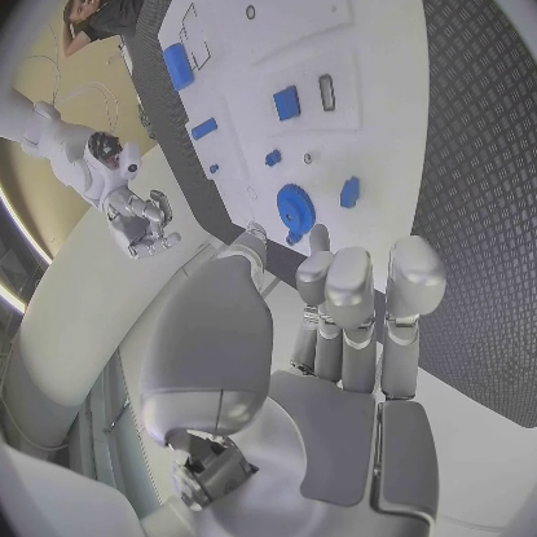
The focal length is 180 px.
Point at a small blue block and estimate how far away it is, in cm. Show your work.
Pixel: (287, 106)
Opposite edges: (283, 89), (291, 117)
Size in pixels = √((291 − 283)² + (117 − 89)²) = 29 px
Physical size ≈ 2.1 cm
Depth = focal length × physical size / size in pixels = 180 × 2.1 / 29 = 13.0 cm
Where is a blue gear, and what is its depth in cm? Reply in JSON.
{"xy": [296, 210], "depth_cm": 21.3}
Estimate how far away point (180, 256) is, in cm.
158.6
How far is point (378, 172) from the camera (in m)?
0.13
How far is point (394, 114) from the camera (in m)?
0.09
